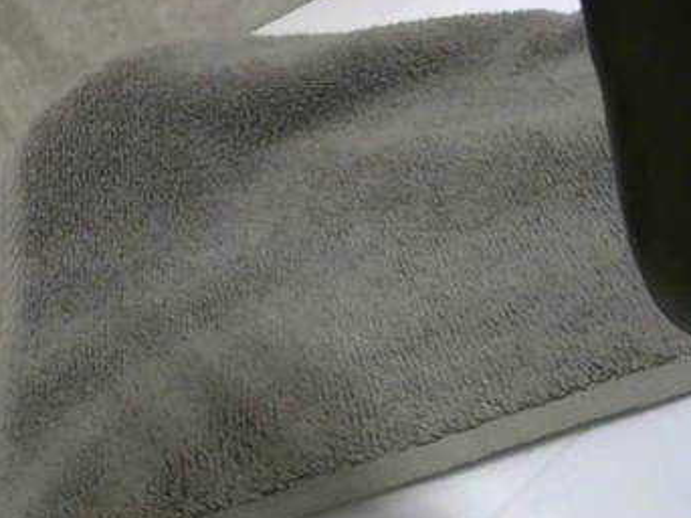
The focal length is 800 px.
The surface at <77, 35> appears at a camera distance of 630 mm.
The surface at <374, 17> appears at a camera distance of 664 mm.
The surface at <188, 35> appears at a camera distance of 690 mm.
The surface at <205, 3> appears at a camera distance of 692 mm.
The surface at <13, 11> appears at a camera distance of 594 mm.
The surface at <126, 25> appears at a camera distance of 654 mm.
